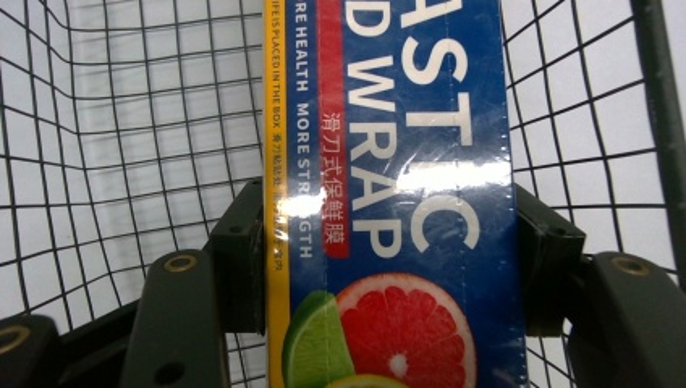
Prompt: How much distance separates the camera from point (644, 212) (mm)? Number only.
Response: 158

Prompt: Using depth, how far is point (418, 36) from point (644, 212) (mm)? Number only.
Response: 151

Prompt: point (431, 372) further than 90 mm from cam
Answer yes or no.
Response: No

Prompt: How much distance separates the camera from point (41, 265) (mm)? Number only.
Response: 144

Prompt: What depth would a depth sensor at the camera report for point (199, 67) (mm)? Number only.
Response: 149

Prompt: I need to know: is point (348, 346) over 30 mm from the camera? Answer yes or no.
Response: Yes

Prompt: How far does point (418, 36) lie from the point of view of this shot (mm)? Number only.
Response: 77

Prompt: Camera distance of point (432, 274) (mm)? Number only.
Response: 73

